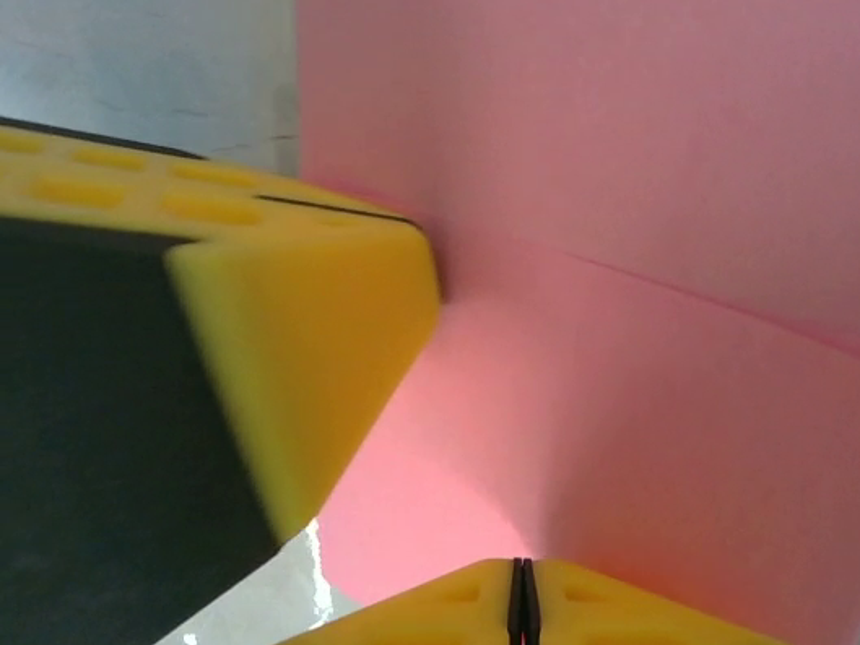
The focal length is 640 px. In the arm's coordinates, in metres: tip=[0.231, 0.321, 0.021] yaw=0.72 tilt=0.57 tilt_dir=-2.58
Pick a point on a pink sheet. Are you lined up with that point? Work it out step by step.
Pink sheet: pixel (724, 197)
Where the gripper would land: (557, 551)
Gap right in the image ≈ 0.020 m
Gap up in the image ≈ 0.057 m
Image right, in the arm's axes = (cos(yaw), sin(yaw)) = (cos(0.72), sin(0.72)) = (0.752, 0.659)
Image up, in the arm's axes = (-sin(yaw), cos(yaw)) = (-0.659, 0.752)
Move = gap right × image right + gap up × image up = 0.020 × (0.752, 0.659) + 0.057 × (-0.659, 0.752) = (-0.023, 0.056) m
New position = tip + move = (0.231, 0.321) + (-0.023, 0.056) = (0.208, 0.377) m
Distance to move = √((-0.023)² + 0.056²) = 0.061 m
Lined up (within 0.02 m)? 0.061 ≥ 0.02, so no
